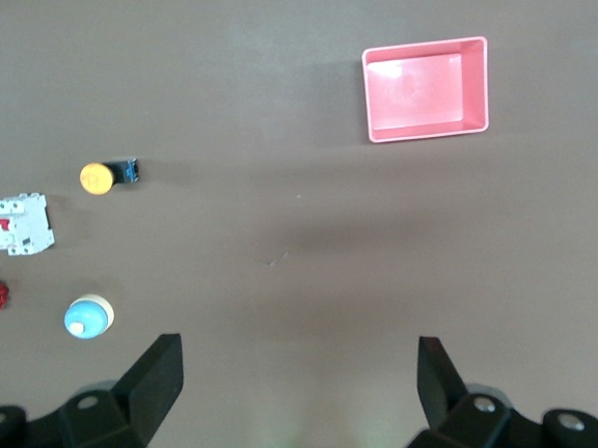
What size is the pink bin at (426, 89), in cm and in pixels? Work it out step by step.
Physical size ≈ 15.1 cm
Opposite edges: (366, 95), (486, 84)
Apparent size = sqrt((486 - 366)^2 + (95 - 84)^2) = 121 px
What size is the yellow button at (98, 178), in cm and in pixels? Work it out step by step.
Physical size ≈ 4.1 cm
Opposite edges: (80, 178), (113, 178)
Apparent size = 113 - 80 = 33 px
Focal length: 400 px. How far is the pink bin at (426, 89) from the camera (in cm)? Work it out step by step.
Depth = focal length * physical size / apparent size = 400 * 15.1 / 121 = 49.9 cm
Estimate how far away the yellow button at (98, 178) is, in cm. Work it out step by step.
Depth = focal length * physical size / apparent size = 400 * 4.1 / 33 = 49.7 cm
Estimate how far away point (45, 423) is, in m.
0.106
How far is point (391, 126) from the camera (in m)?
0.550
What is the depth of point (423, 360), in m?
0.140
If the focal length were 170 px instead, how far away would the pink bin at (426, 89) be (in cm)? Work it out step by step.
Depth = focal length * physical size / apparent size = 170 * 15.1 / 121 = 21.2 cm
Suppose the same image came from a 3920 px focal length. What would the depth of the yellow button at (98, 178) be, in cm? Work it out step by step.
Depth = focal length * physical size / apparent size = 3920 * 4.1 / 33 = 487.0 cm
